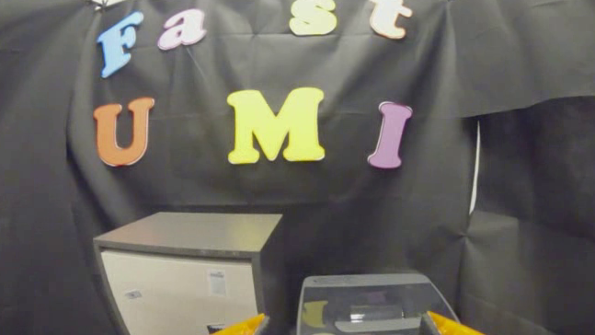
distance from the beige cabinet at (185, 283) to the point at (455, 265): 103 centimetres
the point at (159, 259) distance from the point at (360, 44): 108 centimetres
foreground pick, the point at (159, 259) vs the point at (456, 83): the point at (159, 259)
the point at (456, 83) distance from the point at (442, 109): 15 centimetres
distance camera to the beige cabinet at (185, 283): 50 centimetres
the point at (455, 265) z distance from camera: 102 centimetres
